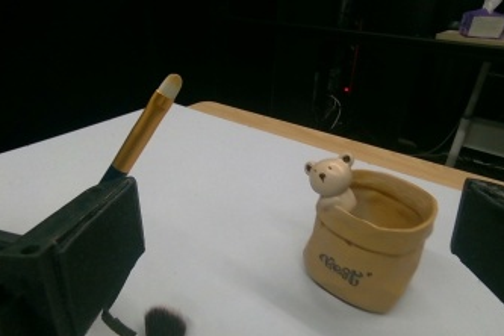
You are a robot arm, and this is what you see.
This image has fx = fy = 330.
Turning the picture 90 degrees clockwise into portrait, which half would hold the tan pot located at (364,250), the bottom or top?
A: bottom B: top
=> A
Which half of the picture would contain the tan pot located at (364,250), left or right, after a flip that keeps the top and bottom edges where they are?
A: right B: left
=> B
